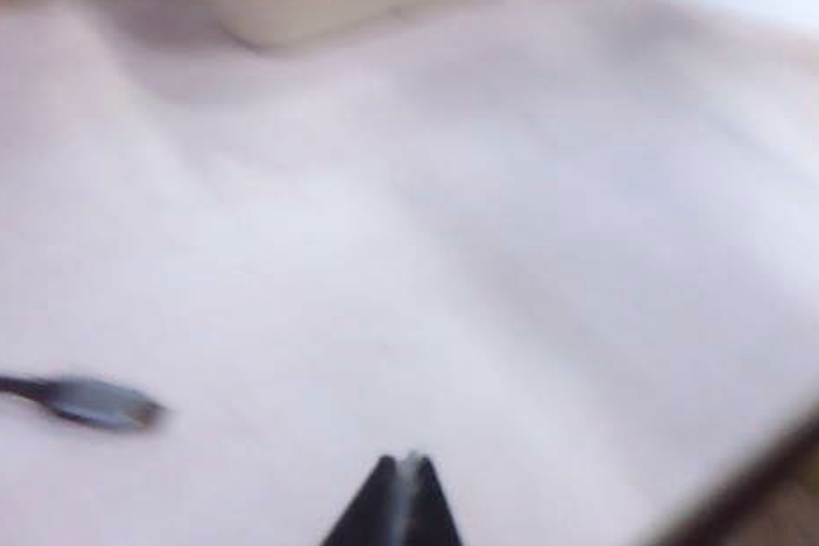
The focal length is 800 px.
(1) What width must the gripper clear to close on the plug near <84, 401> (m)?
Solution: It's about 0.011 m across.
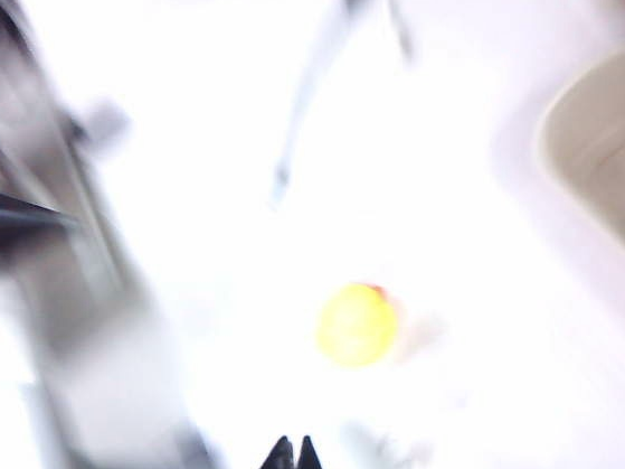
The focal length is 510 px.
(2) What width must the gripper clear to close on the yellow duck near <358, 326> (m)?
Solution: It's about 0.052 m across.
